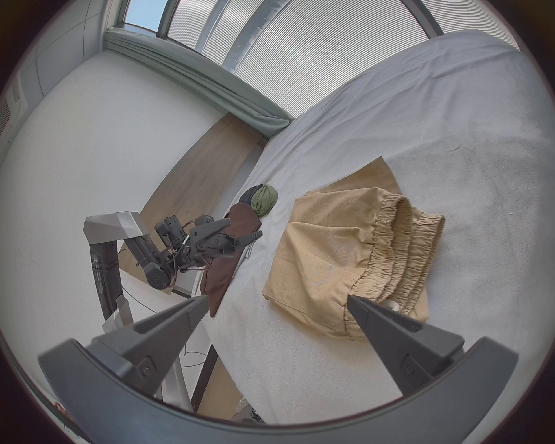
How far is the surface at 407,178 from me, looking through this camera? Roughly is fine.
around 18 cm

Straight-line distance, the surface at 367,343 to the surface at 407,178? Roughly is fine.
around 23 cm

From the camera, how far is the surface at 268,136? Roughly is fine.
around 129 cm

